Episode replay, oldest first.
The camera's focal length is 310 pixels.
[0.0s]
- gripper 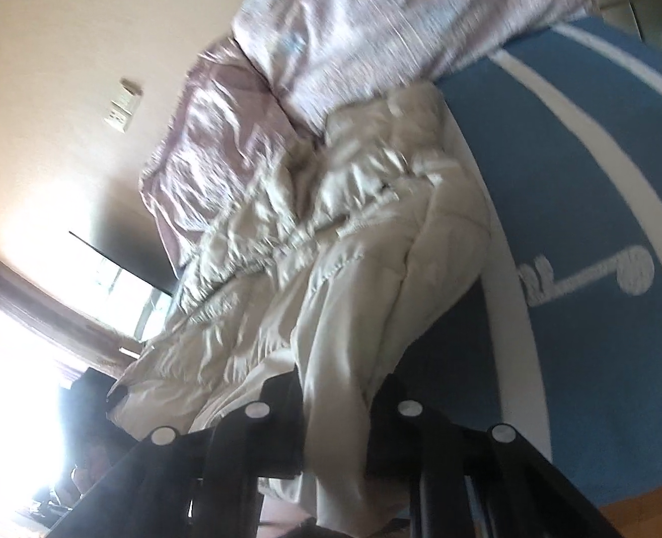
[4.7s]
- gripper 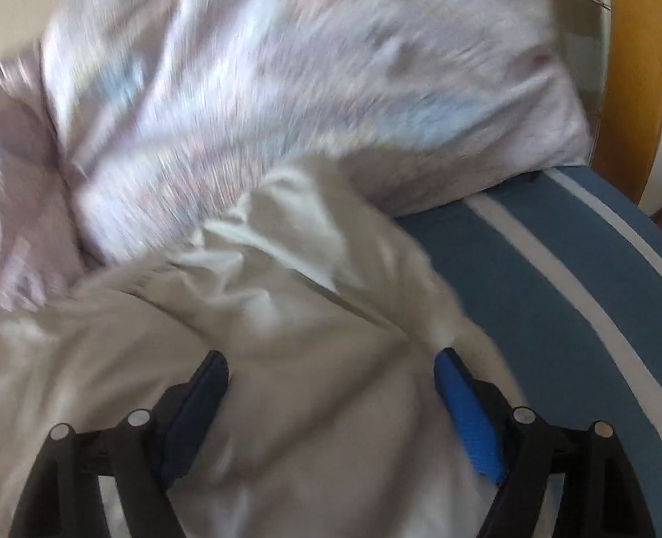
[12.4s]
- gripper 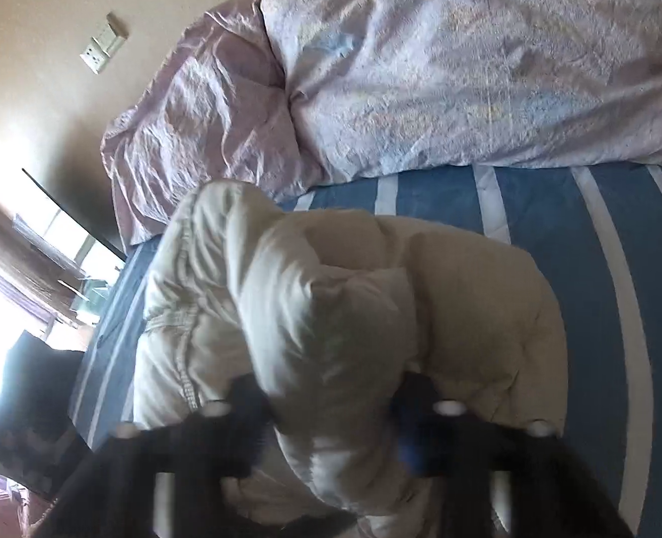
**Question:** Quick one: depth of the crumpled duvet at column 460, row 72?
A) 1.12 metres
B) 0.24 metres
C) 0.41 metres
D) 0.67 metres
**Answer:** B)

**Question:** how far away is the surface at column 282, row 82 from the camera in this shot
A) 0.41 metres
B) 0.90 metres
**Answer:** A)

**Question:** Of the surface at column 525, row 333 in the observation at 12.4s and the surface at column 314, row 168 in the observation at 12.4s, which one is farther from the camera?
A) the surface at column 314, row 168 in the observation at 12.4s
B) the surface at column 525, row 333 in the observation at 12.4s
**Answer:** A)

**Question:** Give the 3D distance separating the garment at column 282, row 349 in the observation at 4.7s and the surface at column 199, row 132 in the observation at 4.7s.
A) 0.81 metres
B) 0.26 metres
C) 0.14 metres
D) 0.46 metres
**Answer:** C)

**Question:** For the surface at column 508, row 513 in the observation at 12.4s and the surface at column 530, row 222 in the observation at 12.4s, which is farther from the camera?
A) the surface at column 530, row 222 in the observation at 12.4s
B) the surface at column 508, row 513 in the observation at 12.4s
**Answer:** A)

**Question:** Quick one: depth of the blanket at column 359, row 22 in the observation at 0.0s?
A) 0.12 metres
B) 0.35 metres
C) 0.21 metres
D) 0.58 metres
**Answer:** B)

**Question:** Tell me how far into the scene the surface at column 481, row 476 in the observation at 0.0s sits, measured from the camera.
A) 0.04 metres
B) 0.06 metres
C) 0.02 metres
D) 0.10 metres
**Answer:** B)

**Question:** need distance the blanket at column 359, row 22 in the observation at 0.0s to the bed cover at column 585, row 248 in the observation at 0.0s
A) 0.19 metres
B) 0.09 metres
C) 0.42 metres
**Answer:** C)

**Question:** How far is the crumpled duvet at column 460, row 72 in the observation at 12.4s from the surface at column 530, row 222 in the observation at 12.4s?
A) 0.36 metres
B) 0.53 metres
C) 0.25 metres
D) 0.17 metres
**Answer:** D)

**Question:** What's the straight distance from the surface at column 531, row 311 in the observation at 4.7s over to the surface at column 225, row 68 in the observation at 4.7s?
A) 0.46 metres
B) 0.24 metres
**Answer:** B)

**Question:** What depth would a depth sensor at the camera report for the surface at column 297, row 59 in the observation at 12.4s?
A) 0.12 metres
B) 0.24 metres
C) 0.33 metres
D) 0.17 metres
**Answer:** C)

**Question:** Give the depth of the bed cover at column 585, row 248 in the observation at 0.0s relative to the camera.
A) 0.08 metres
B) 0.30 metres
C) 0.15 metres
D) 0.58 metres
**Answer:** C)

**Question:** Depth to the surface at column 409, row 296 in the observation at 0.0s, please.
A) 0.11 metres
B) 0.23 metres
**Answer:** A)

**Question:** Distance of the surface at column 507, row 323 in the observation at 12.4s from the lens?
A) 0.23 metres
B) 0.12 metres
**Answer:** B)

